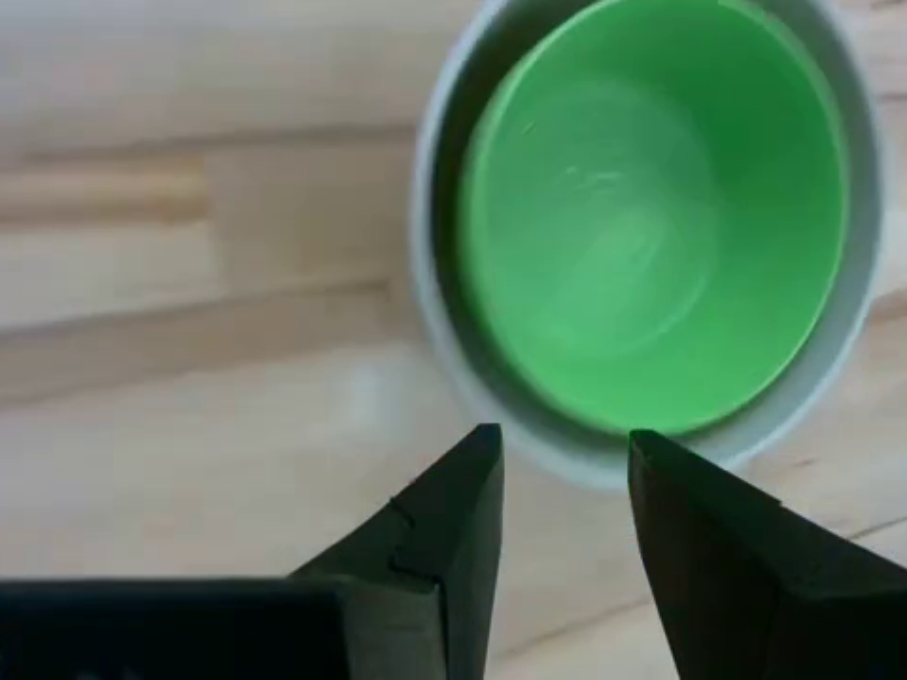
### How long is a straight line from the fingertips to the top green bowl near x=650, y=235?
138 mm

